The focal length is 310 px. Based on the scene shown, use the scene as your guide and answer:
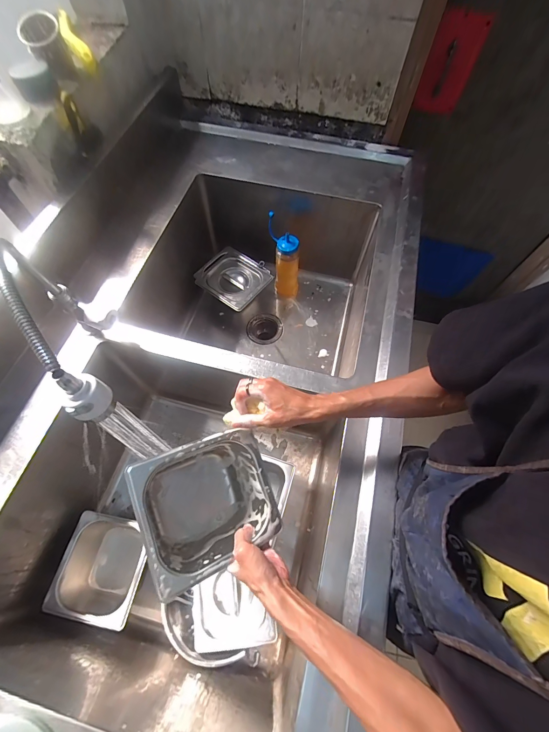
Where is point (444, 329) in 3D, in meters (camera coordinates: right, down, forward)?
(0.206, -0.044, 0.373)

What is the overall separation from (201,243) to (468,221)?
0.922 m

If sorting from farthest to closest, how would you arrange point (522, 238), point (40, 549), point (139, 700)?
1. point (522, 238)
2. point (40, 549)
3. point (139, 700)

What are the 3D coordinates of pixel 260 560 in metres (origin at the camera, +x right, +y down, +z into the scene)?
(-0.017, 0.241, 0.383)

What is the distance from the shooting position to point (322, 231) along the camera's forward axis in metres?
0.895

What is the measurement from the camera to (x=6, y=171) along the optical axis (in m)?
0.554

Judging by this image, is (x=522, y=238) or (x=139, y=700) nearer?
(x=139, y=700)

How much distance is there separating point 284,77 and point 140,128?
0.377m

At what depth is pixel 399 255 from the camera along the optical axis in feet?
2.246

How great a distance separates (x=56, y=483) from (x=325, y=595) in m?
0.537

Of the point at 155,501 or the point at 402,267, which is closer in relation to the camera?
the point at 155,501

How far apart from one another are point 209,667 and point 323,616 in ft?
1.288

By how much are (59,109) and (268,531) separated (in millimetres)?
821

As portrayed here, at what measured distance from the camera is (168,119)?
840mm

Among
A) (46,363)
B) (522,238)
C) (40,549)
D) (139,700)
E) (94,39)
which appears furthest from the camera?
(522,238)

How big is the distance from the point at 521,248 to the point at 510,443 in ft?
4.086

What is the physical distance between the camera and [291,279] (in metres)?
0.968

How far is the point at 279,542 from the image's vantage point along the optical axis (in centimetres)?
102.3

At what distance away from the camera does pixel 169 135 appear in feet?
2.745

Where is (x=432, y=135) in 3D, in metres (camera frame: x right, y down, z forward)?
(0.455, -0.662, 0.888)

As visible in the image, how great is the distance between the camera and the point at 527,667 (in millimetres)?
196

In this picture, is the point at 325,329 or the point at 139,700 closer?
the point at 139,700

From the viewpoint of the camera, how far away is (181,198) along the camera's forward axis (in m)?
0.767
